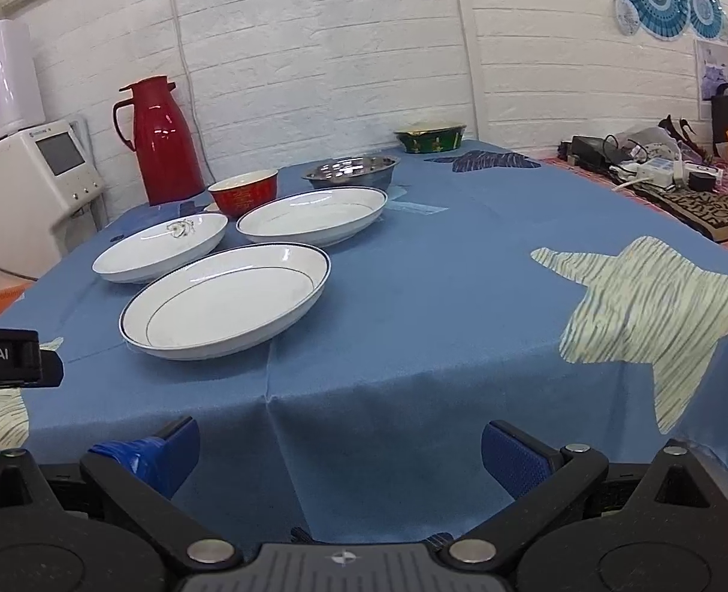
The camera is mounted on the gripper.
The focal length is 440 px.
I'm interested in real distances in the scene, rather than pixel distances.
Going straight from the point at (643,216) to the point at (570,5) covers 87.2 cm.
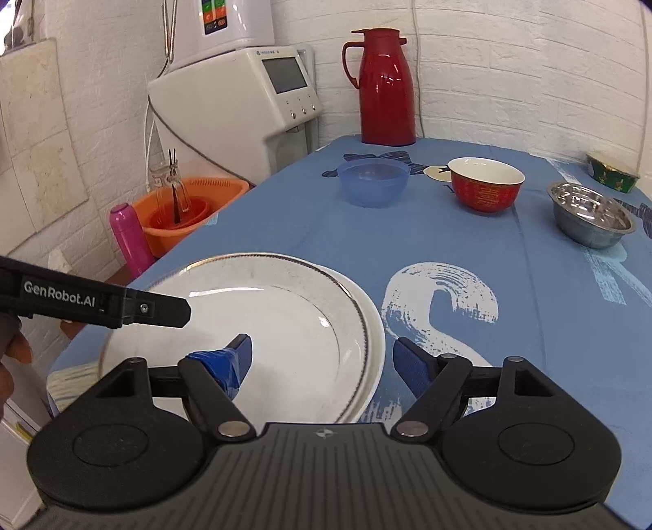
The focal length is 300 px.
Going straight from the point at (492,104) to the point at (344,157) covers 42.1 cm.
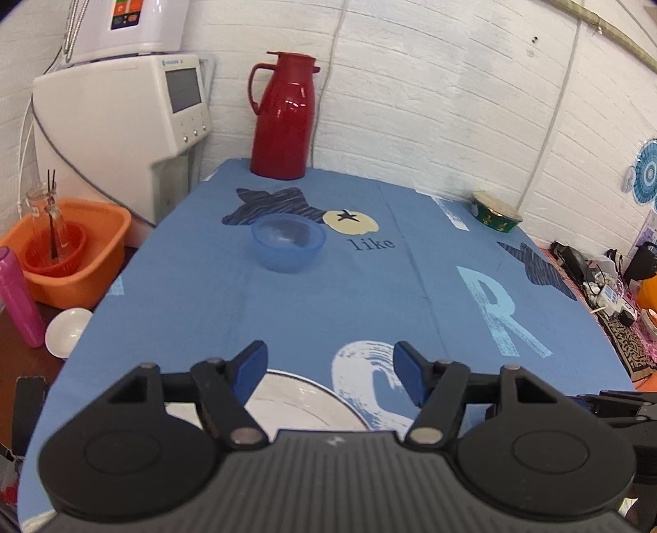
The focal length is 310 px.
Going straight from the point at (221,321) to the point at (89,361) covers 15.8 cm.
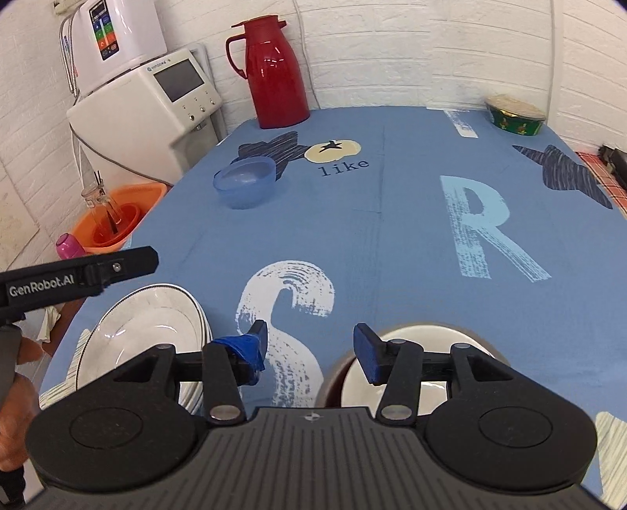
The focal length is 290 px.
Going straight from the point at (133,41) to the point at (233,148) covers 41.4 cm.
